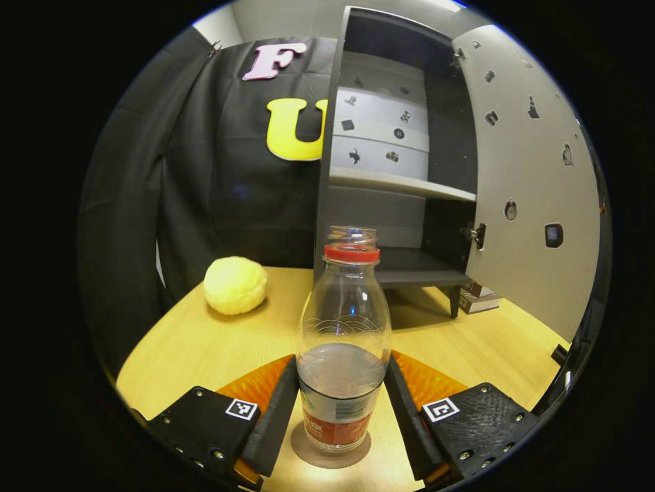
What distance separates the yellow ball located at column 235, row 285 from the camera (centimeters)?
roughly 45.1 cm
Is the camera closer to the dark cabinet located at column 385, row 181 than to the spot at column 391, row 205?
yep
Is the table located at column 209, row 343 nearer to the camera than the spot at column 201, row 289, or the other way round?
the table located at column 209, row 343
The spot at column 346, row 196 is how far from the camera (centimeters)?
roughly 65.8 cm
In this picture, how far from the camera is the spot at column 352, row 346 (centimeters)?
roughly 10.4 cm
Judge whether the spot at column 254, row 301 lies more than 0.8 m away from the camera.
nope
